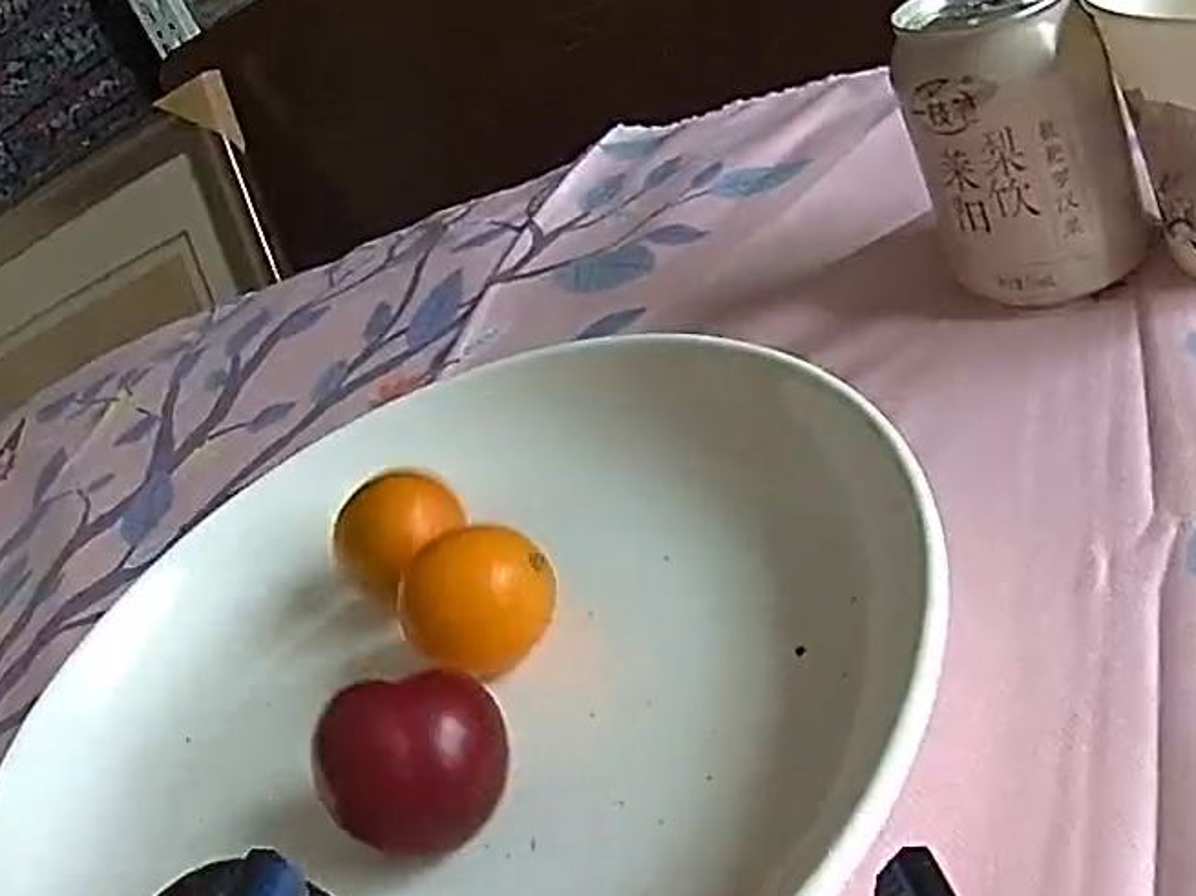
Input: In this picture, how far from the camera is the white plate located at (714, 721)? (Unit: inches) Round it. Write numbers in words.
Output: nine inches
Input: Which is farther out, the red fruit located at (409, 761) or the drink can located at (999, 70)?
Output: the drink can
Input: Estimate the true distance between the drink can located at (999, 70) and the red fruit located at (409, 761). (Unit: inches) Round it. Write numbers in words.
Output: nine inches
